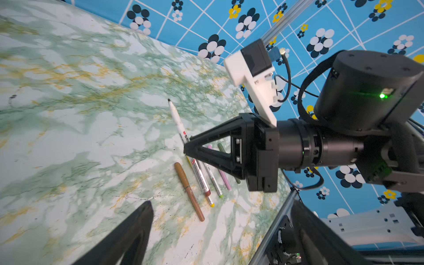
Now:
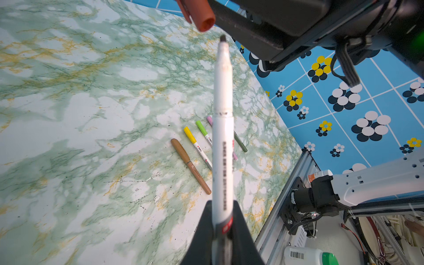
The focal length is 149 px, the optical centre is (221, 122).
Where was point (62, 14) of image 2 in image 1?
[102, 45]
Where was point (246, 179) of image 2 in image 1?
[237, 210]
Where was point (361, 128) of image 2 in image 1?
[344, 175]
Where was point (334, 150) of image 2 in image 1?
[320, 193]
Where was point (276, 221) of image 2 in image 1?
[262, 259]
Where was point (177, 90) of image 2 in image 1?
[185, 118]
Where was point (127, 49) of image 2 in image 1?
[149, 78]
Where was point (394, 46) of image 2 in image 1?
moved
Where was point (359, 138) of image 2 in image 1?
[342, 184]
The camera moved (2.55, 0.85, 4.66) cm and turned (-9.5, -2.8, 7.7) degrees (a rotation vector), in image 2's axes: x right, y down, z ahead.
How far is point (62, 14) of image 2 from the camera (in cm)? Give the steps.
In image 1: (102, 45)
Lens distortion: small, but non-square pixels can throw off triangulation
Estimated depth ≈ 30.5 cm
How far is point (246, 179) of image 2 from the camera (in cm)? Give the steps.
In image 1: (237, 210)
Lens distortion: small, but non-square pixels can throw off triangulation
Estimated depth ≈ 41.2 cm
